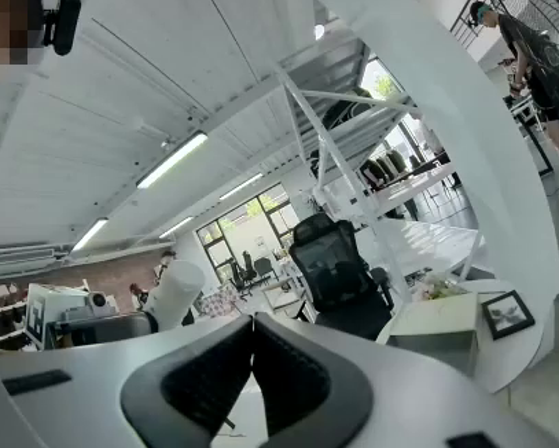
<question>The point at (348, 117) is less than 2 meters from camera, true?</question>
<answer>Yes</answer>
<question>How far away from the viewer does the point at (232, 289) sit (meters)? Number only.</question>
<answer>3.507</answer>
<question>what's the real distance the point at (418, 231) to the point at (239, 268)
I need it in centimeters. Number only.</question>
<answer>363.7</answer>
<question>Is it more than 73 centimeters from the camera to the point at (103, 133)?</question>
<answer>Yes</answer>
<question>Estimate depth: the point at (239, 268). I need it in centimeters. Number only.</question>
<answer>446.5</answer>
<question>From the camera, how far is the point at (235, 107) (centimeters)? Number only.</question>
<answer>243.0</answer>
